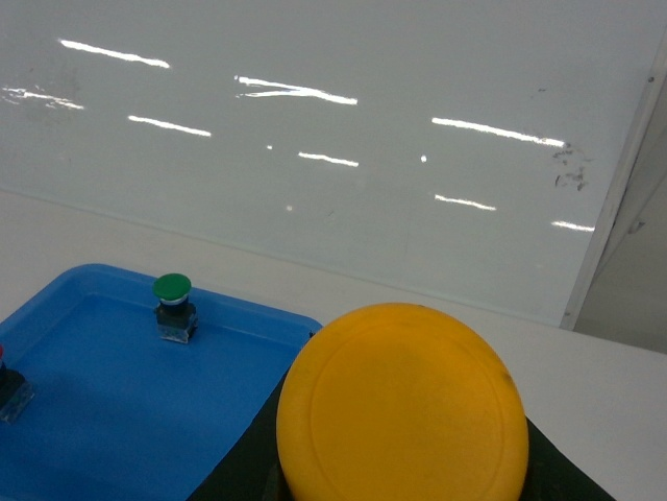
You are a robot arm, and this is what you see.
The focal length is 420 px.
farther target (the spot at pixel (x=299, y=287), the spot at pixel (x=500, y=363)):
the spot at pixel (x=299, y=287)
the spot at pixel (x=22, y=286) distance from lens:
51cm
farther item, the spot at pixel (x=549, y=450) vs the spot at pixel (x=18, y=266):
the spot at pixel (x=18, y=266)
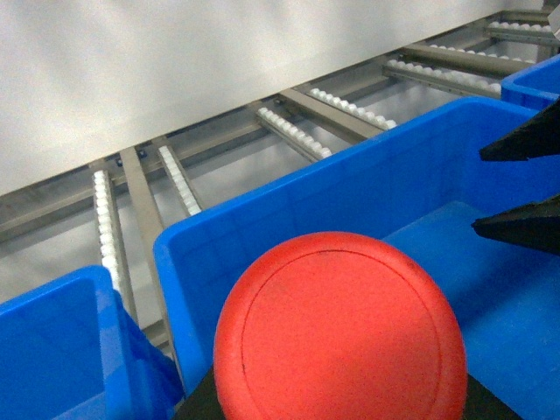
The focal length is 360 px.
farther target (the spot at pixel (x=306, y=311), the spot at pixel (x=42, y=353)):
the spot at pixel (x=42, y=353)
the spot at pixel (x=485, y=14) distance from lens:
121cm
farther item, the spot at pixel (x=259, y=269) vs the spot at pixel (x=472, y=26):
the spot at pixel (x=472, y=26)
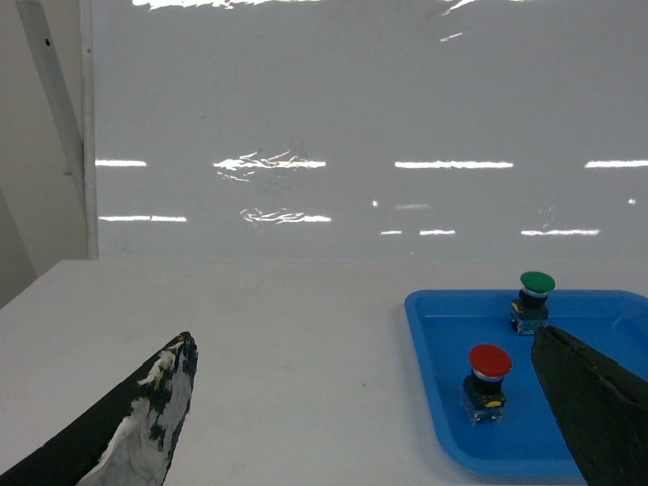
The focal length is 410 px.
the spot at pixel (x=420, y=86) distance from lens:
66cm
farther item, the spot at pixel (x=587, y=33) vs the spot at pixel (x=58, y=367):
the spot at pixel (x=587, y=33)
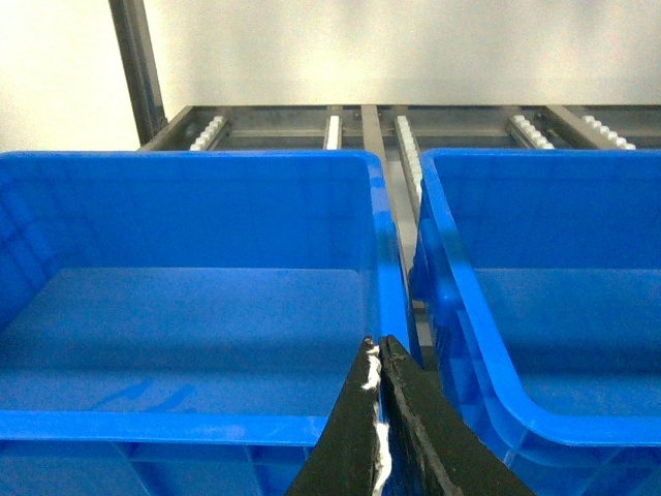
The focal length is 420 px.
the spot at pixel (x=111, y=225) distance from lens:
49cm
farther item, the spot at pixel (x=20, y=360) vs the spot at pixel (x=124, y=447):
the spot at pixel (x=20, y=360)
